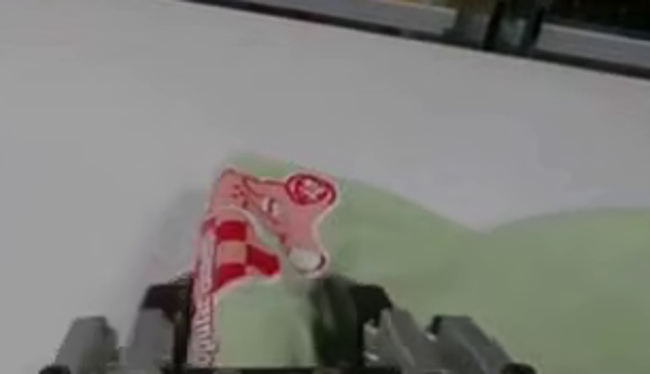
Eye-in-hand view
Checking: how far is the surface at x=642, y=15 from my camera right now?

1137 mm

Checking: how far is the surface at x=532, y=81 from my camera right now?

553 mm

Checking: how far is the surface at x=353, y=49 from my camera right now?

526 mm

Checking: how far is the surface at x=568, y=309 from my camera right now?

283 mm

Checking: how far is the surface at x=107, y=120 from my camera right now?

337 mm

